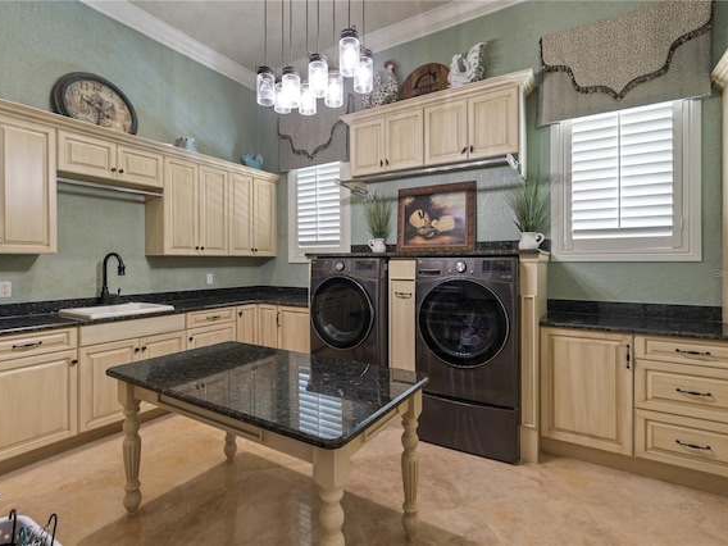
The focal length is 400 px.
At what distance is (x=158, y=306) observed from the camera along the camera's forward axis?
3.33 metres

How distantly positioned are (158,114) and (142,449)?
289cm

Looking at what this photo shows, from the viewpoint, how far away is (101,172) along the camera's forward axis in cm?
291

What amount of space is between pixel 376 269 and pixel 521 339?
1126 mm

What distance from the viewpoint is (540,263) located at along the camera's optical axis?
2.62 m

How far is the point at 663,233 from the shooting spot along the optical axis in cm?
275

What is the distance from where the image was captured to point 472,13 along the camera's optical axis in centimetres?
336

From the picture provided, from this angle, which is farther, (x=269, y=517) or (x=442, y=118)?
(x=442, y=118)

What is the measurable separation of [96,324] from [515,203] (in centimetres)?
321

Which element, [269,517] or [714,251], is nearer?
[269,517]

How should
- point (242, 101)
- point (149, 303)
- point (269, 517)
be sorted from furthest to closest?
point (242, 101)
point (149, 303)
point (269, 517)

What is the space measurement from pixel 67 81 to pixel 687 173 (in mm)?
4496

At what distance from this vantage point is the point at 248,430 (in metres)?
1.38

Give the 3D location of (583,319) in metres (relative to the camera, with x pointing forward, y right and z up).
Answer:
(2.70, 1.46, -0.31)

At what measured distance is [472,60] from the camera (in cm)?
316

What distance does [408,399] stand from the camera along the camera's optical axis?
1.63 m

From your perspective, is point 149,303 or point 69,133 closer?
point 69,133

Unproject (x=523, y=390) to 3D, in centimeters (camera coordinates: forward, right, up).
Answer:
(259, 103, -76)

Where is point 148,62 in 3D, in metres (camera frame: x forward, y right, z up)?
(3.54, -1.98, 1.93)

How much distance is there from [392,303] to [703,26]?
2644mm

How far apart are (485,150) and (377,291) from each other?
1.32 metres

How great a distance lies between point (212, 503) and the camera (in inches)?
80.9

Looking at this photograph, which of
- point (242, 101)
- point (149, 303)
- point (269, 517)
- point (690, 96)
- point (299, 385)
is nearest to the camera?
point (299, 385)
